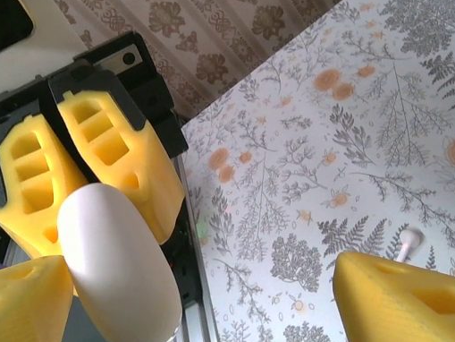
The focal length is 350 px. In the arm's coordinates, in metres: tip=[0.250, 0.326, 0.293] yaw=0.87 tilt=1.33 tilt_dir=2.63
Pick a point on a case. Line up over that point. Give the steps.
Case: pixel (117, 267)
Spot straight below the gripper: (203, 270)
Offset right in the picture ≈ -0.007 m
Offset up in the picture ≈ -0.006 m
Picture right, in the arm's axes = (cos(yaw), sin(yaw)) = (cos(0.87), sin(0.87)) = (0.645, 0.764)
Picture up, in the arm's axes = (-sin(yaw), cos(yaw)) = (-0.764, 0.645)
Move = offset right × picture right + offset up × picture up = -0.007 × (0.645, 0.764) + (-0.006) × (-0.764, 0.645) = (0.000, -0.009) m
Target = tip + move = (0.250, 0.326) + (0.000, -0.009) = (0.250, 0.317) m
Length of the move = √(0.000² + (-0.009)²) = 0.009 m
Lined up before the move (within 0.02 m)? 0.009 < 0.02, so yes
